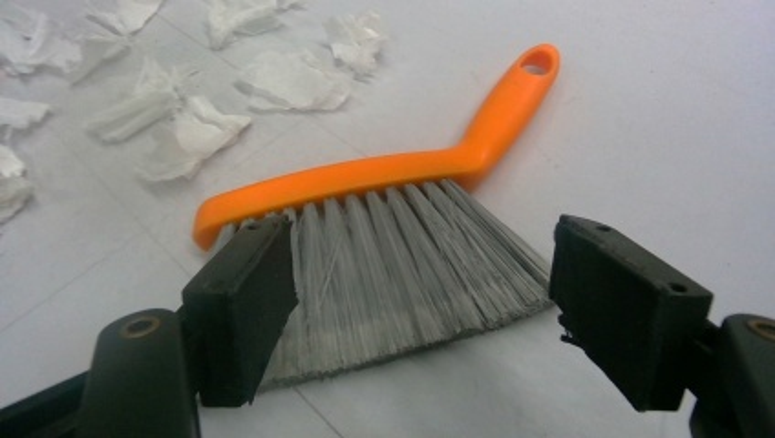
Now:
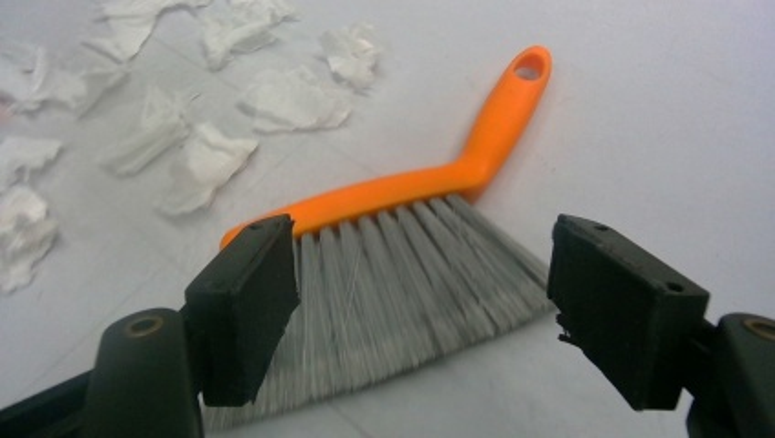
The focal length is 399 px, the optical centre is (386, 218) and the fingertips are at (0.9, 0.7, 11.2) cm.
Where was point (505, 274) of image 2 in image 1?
[497, 264]
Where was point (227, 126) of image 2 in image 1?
[222, 103]
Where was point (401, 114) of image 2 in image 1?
[401, 101]
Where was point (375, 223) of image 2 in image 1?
[363, 202]
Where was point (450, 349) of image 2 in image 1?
[433, 338]
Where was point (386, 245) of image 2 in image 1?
[372, 225]
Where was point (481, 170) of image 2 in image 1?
[481, 156]
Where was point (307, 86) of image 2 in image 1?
[308, 68]
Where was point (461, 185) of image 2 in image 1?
[458, 169]
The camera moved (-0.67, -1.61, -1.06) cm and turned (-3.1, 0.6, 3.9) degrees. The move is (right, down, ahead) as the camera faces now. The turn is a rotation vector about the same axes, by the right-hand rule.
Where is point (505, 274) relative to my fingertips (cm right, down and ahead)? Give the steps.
In image 1: (497, 264)
Lens distortion: small
Without the rotation = (497, 264) rotated by (3.1, -0.6, -3.9) degrees = (494, 235)
Shift in y = 235 − 274 = -39 px
Pixels from centre = 235 − 218 = 17 px
Depth = (focal length × move down − pixels from centre × move ahead) ÷ shift = (399 × (-1.61) − 17 × (-1.06)) ÷ (-39) = (-642.39 − (-18.02)) ÷ (-39) = -624.37 ÷ (-39) = 16.0 cm
Right of the camera = (x − centre x) × depth ÷ focal length = (505 − 386) × 16.0 ÷ 399 = 4.8 cm
Down from the camera = (y − centre y) × depth ÷ focal length = (274 − 218) × 16.0 ÷ 399 = 2.2 cm
From the fingertips = (right, down, depth) − fingertips = (4.8, 2.2, 16.0) − (0.9, 0.7, 11.2) = (3.9, 1.5, 4.8) cm
Between the fingers? no
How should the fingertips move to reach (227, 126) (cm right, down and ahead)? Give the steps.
In image 1: (222, 103)
Lens distortion: small
Without the rotation = (222, 103) rotated by (3.1, -0.6, -3.9) degrees = (206, 91)
Shift in y = 91 − 126 = -35 px
Pixels from centre = 91 − 218 = -127 px
Depth = (focal length × move down − pixels from centre × move ahead) ÷ shift = (399 × (-1.61) − (-127) × (-1.06)) ÷ (-35) = (-642.39 − 134.62) ÷ (-35) = -777.01 ÷ (-35) = 22.2 cm
Right of the camera = (x − centre x) × depth ÷ focal length = (227 − 386) × 22.2 ÷ 399 = -8.8 cm
Down from the camera = (y − centre y) × depth ÷ focal length = (126 − 218) × 22.2 ÷ 399 = -5.1 cm
From the fingertips = (right, down, depth) − fingertips = (-8.8, -5.1, 22.2) − (0.9, 0.7, 11.2) = (-9.7, -5.8, 11.0) cm
Between the fingers? no
